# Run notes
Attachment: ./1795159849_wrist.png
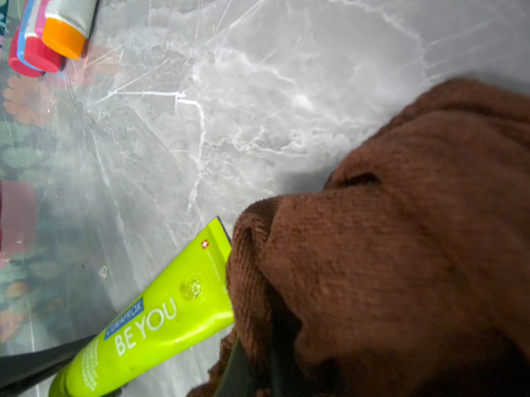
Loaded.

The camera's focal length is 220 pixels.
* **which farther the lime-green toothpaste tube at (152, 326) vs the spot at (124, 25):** The spot at (124, 25).
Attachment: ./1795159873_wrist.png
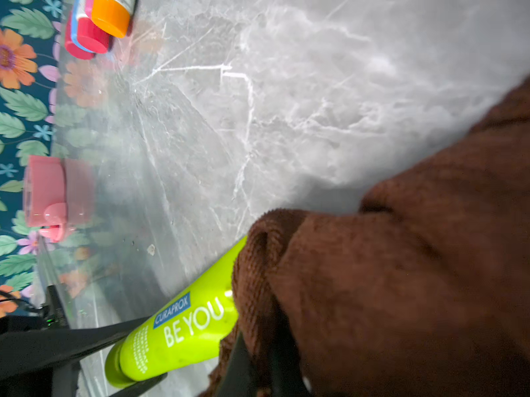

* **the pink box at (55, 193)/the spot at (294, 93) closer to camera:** The spot at (294, 93).
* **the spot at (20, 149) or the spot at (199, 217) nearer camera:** The spot at (199, 217).
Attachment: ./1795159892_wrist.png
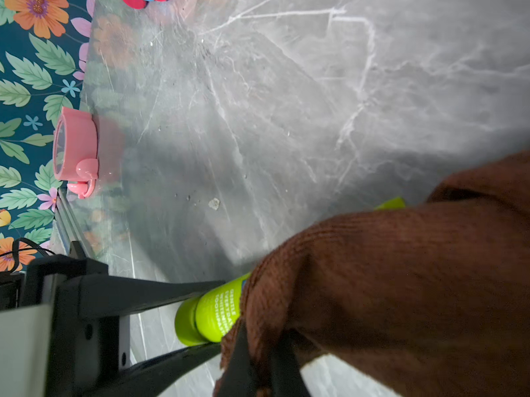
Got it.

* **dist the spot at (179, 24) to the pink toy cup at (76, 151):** 27.2 centimetres.
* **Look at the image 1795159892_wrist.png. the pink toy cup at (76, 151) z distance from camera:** 34.4 centimetres.
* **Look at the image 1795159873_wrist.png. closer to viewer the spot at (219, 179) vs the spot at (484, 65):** The spot at (484, 65).
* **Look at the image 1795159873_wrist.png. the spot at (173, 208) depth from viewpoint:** 15.7 centimetres.
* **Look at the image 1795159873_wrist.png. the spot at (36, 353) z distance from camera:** 12.3 centimetres.
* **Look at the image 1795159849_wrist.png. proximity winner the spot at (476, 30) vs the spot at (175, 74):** The spot at (476, 30).
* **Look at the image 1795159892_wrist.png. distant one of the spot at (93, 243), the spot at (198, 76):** The spot at (93, 243).
